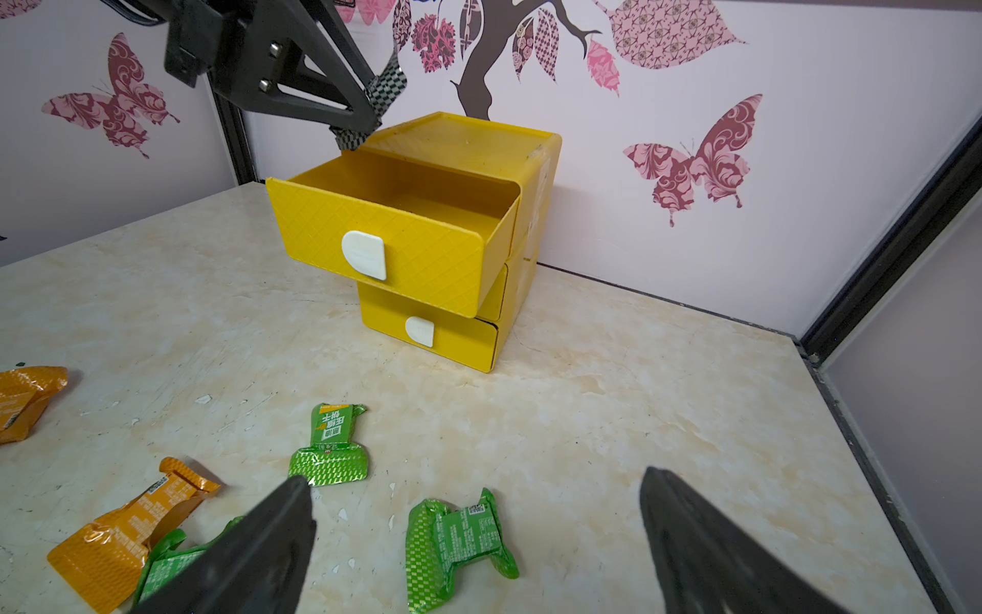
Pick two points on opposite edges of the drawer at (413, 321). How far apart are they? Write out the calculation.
Physical size ≈ 18.0 cm
Edge pixels: (360, 303), (494, 350)
Size in the image = √((494 - 360)² + (350 - 303)²) = 142 px
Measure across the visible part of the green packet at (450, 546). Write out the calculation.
Physical size ≈ 7.5 cm
Edge pixels: (406, 562), (501, 530)
Size in the image = √((501 - 406)² + (562 - 530)²) = 100 px
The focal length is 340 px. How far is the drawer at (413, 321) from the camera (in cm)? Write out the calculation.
Depth = focal length · physical size / size in the image = 340 · 18.0 / 142 = 43.1 cm
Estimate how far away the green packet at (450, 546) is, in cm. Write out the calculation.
Depth = focal length · physical size / size in the image = 340 · 7.5 / 100 = 25.5 cm
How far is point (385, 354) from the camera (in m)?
0.43
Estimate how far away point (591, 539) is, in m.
0.30
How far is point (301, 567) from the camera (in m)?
0.09
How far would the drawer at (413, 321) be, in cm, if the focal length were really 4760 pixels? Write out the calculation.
Depth = focal length · physical size / size in the image = 4760 · 18.0 / 142 = 603.4 cm
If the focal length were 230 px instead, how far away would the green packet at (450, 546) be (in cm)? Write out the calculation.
Depth = focal length · physical size / size in the image = 230 · 7.5 / 100 = 17.2 cm
